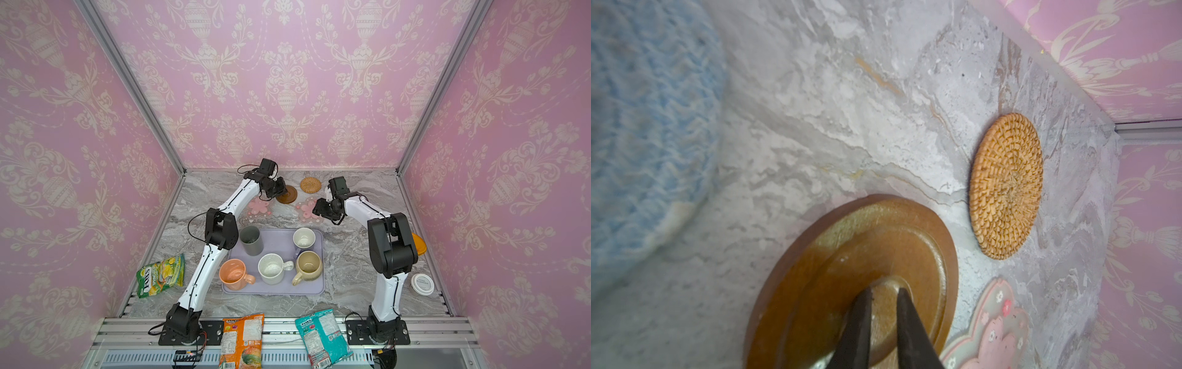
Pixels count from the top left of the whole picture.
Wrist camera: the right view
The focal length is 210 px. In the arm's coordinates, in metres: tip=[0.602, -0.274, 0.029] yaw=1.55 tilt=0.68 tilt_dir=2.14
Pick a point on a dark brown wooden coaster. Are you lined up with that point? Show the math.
Dark brown wooden coaster: pixel (847, 255)
Where the gripper would land, going straight down: (880, 299)
Offset right in the image ≈ -0.016 m
Offset up in the image ≈ 0.024 m
Image right, in the arm's axes = (cos(yaw), sin(yaw)) = (cos(1.55), sin(1.55)) = (0.021, 1.000)
Image up, in the arm's axes = (-sin(yaw), cos(yaw)) = (-1.000, 0.021)
Move = offset right × image right + offset up × image up = -0.016 × (0.021, 1.000) + 0.024 × (-1.000, 0.021) = (-0.024, -0.015) m
Target = tip + move = (0.602, -0.274) + (-0.024, -0.015) = (0.578, -0.289) m
Length of the move = √((-0.024)² + (-0.015)²) = 0.028 m
Lined up (within 0.02 m)? 0.028 ≥ 0.02, so no
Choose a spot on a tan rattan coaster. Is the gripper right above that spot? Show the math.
Tan rattan coaster: pixel (1007, 185)
Where the gripper would land, going straight down: (880, 299)
Offset right in the image ≈ 0.118 m
Offset up in the image ≈ 0.040 m
Image right, in the arm's axes = (cos(yaw), sin(yaw)) = (cos(1.55), sin(1.55)) = (0.021, 1.000)
Image up, in the arm's axes = (-sin(yaw), cos(yaw)) = (-1.000, 0.021)
Move = offset right × image right + offset up × image up = 0.118 × (0.021, 1.000) + 0.040 × (-1.000, 0.021) = (-0.038, 0.119) m
Target = tip + move = (0.602, -0.274) + (-0.038, 0.119) = (0.564, -0.155) m
Length of the move = √((-0.038)² + 0.119²) = 0.125 m
Lined up (within 0.02 m)? 0.125 ≥ 0.02, so no
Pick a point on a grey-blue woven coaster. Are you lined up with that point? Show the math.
Grey-blue woven coaster: pixel (645, 127)
Where the gripper would land, going straight down: (880, 299)
Offset right in the image ≈ -0.069 m
Offset up in the image ≈ 0.068 m
Image right, in the arm's axes = (cos(yaw), sin(yaw)) = (cos(1.55), sin(1.55)) = (0.021, 1.000)
Image up, in the arm's axes = (-sin(yaw), cos(yaw)) = (-1.000, 0.021)
Move = offset right × image right + offset up × image up = -0.069 × (0.021, 1.000) + 0.068 × (-1.000, 0.021) = (-0.069, -0.068) m
Target = tip + move = (0.602, -0.274) + (-0.069, -0.068) = (0.533, -0.342) m
Length of the move = √((-0.069)² + (-0.068)²) = 0.097 m
Lined up (within 0.02 m)? 0.097 ≥ 0.02, so no
